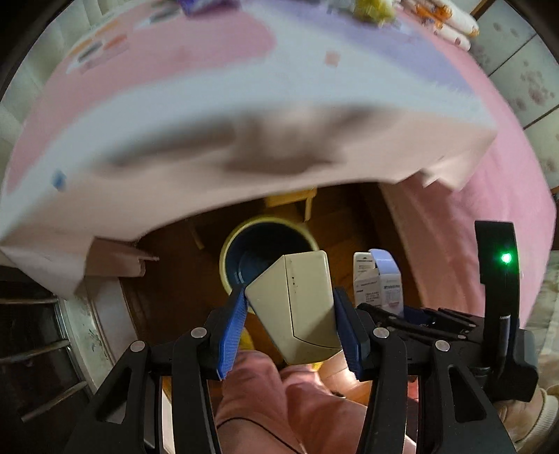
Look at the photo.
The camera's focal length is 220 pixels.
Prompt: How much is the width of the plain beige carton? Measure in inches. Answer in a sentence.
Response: To fit around the plain beige carton, the fingers should spread 1.5 inches.

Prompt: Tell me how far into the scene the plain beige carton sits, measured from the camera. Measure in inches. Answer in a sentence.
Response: The range from the camera to the plain beige carton is 3.8 inches.

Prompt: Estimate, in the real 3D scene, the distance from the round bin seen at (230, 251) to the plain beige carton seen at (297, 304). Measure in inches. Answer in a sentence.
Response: distance from the round bin to the plain beige carton is roughly 17.7 inches

